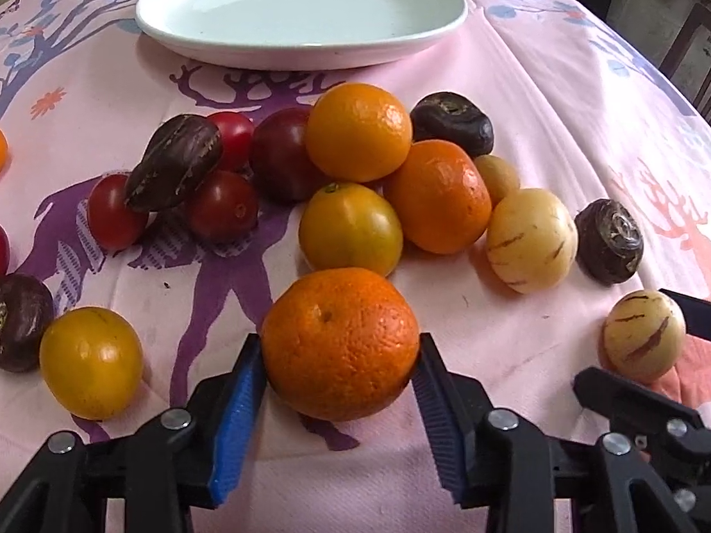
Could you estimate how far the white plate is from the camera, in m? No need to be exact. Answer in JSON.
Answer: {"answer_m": 0.28}
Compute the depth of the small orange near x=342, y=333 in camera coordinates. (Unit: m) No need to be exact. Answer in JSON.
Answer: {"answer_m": 0.10}
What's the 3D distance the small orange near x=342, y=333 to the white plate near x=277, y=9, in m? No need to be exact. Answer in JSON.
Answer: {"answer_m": 0.29}
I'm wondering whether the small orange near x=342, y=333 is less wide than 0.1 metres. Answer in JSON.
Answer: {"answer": true}
